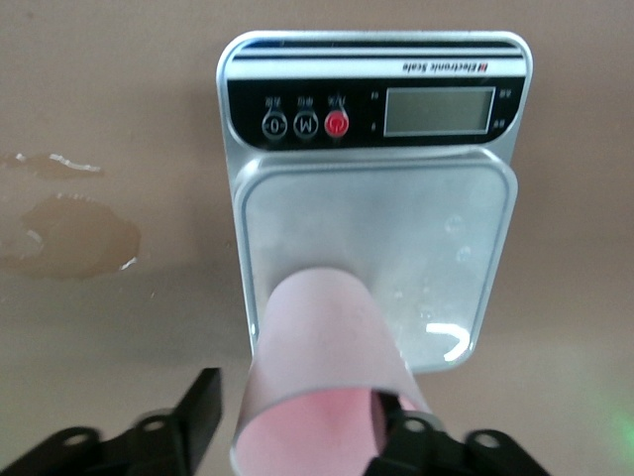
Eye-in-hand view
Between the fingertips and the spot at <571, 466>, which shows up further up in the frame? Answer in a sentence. The fingertips are further up in the frame.
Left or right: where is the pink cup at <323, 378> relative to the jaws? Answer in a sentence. To line up with the pink cup at <323, 378>, the gripper must shift right.
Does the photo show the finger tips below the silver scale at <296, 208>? Yes.
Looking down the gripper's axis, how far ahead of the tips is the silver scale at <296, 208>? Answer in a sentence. Measured along the approach axis, the fingertips are short of the silver scale at <296, 208> by 2.9 cm.
